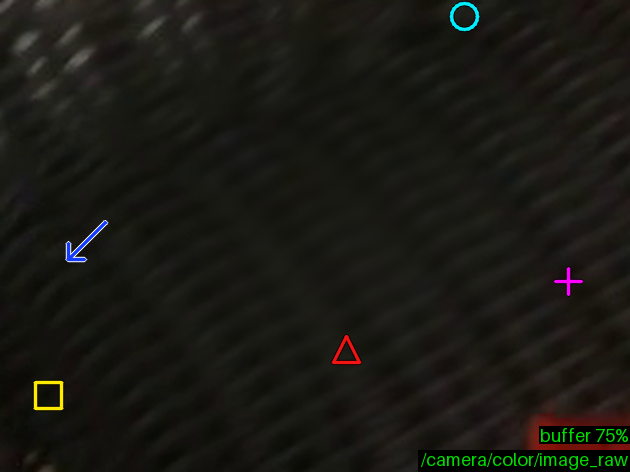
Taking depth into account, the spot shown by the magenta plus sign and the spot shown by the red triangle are 5 cm apart.
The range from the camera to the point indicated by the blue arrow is 26 cm.
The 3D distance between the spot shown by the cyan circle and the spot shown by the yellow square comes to 12 cm.
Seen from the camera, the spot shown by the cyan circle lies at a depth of 29 cm.
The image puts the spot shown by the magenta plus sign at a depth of 27 cm.
